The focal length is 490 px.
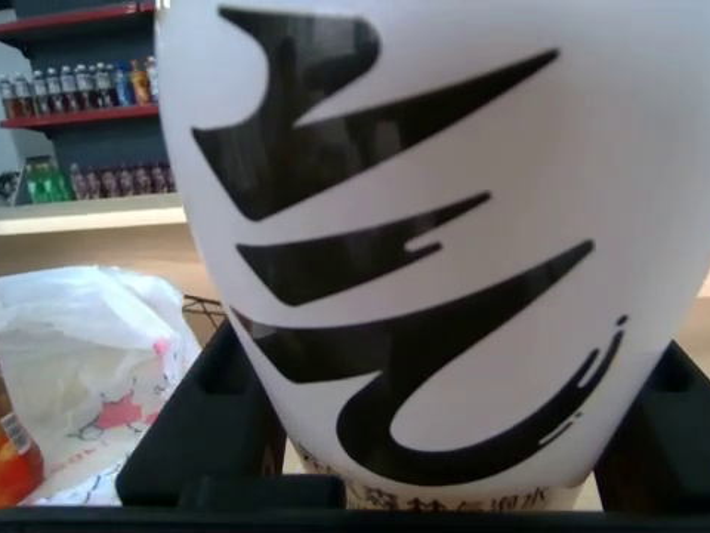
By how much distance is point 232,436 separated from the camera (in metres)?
0.07

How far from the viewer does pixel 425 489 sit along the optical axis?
2.88 inches

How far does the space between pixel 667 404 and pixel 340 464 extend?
0.175 feet

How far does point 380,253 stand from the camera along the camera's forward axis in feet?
0.17

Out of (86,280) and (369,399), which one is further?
(86,280)

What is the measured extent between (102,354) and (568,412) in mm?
526

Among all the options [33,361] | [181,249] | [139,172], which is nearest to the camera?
[33,361]

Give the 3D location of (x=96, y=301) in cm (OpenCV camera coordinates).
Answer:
(-24.7, 3.4, 48.5)

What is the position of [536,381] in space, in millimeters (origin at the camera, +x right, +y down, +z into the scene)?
(24, 15, 61)

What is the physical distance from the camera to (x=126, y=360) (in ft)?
1.67

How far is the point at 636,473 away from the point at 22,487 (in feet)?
1.52

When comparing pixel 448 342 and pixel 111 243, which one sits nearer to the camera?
pixel 448 342

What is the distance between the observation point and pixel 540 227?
0.164ft

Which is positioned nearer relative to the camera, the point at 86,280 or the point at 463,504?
the point at 463,504

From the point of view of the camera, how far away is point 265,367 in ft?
0.25

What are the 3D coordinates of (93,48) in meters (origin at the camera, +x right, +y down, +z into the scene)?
(-1.042, -0.877, 2.022)

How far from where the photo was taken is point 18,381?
0.48 m

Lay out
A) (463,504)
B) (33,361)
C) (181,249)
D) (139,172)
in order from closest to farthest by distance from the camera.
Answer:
(463,504), (33,361), (181,249), (139,172)

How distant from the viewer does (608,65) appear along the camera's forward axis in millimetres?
43

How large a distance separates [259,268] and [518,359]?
3.4cm

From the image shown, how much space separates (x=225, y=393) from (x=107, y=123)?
2195 millimetres

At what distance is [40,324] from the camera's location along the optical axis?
0.48 meters

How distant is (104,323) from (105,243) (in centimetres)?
27.3
